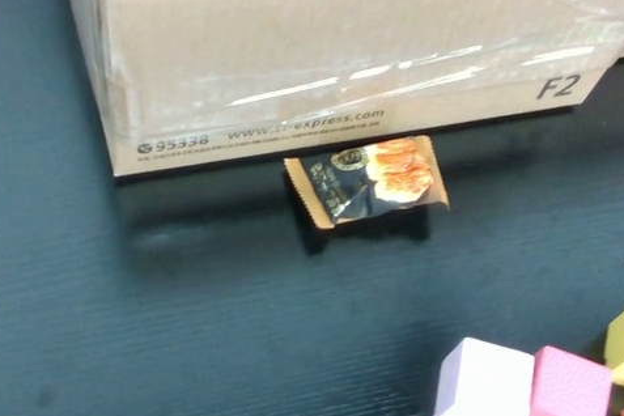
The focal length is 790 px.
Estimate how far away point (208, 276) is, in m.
0.429
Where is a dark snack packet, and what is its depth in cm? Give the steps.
Position in the image: (361, 182)
Edges: (299, 195), (438, 167)
Span in pixels = √((438 - 299)² + (195 - 167)²) = 142 px
Physical span ≈ 8.4 cm
Distance = focal length · physical span / span in pixels = 790 · 8.4 / 142 = 46.7 cm
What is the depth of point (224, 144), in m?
0.442
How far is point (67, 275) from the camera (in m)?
0.418
